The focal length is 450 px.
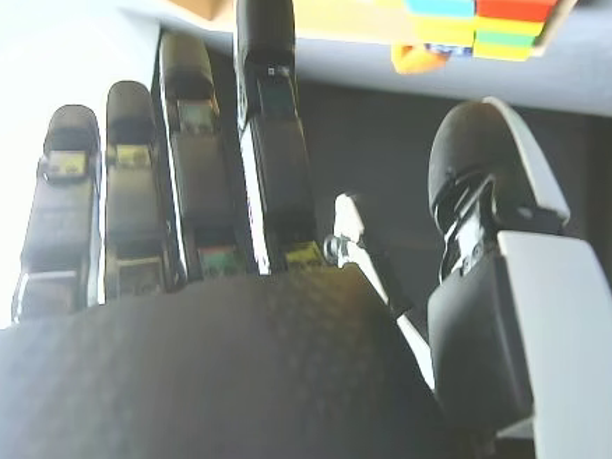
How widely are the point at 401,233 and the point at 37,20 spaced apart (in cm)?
61.9

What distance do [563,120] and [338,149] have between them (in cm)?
47.5

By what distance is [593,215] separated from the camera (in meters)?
0.928

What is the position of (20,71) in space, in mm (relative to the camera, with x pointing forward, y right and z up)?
(379, -245, 136)

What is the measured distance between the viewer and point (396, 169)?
780 millimetres

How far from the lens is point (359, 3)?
0.284m

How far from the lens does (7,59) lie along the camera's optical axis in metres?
0.369

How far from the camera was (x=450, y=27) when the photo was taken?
0.210m

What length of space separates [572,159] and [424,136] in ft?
1.215

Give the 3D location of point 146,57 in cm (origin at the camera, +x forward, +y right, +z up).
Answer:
(48.4, -17.3, 18.6)

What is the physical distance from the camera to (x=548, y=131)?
0.878 metres

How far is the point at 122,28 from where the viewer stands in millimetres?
453

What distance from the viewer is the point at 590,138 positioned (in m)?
0.881

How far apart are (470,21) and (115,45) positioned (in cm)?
38.0

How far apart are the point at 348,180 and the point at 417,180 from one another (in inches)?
4.73

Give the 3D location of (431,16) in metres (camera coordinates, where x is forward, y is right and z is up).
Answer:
(0.197, 0.056, 0.095)

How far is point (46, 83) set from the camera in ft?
1.315
